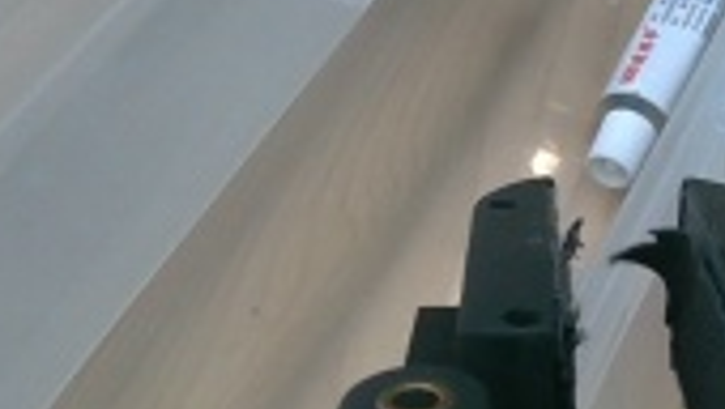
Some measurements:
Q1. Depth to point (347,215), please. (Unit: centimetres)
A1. 27.1 centimetres.

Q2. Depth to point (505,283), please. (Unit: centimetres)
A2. 8.6 centimetres.

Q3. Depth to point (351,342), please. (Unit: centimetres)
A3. 24.6 centimetres.

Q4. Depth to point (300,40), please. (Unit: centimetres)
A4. 32.0 centimetres.

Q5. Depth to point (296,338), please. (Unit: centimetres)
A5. 25.3 centimetres.

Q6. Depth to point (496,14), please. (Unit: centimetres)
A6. 29.9 centimetres.

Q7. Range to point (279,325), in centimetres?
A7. 25.7 centimetres.

